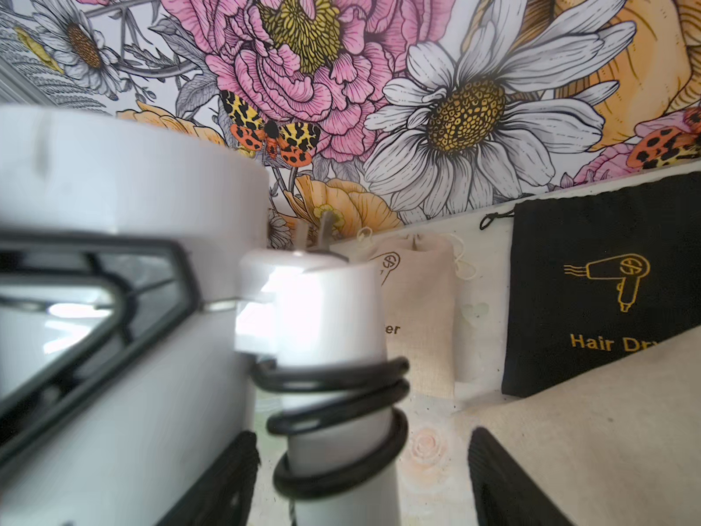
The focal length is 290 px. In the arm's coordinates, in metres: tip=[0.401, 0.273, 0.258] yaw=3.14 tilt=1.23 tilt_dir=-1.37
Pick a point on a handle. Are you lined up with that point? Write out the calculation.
Handle: pixel (328, 309)
Where the gripper would land, going straight down: (361, 443)
Offset right in the image ≈ 0.010 m, after correcting for the viewing angle (in raw pixels, the point is left of the landing spot)
Offset up in the image ≈ 0.022 m
Image right, in the arm's axes = (cos(yaw), sin(yaw)) = (cos(3.14), sin(3.14)) = (-1.000, 0.002)
Image up, in the arm's axes = (-sin(yaw), cos(yaw)) = (-0.002, -1.000)
Move = offset right · image right + offset up · image up = 0.010 · (-1.000, 0.002) + 0.022 · (-0.002, -1.000) = (-0.010, -0.022) m
Target = tip + move = (0.401, 0.273) + (-0.010, -0.022) = (0.391, 0.251) m
Distance to move = √((-0.010)² + (-0.022)²) = 0.024 m
Lined up (within 0.02 m)? 0.024 ≥ 0.02, so no
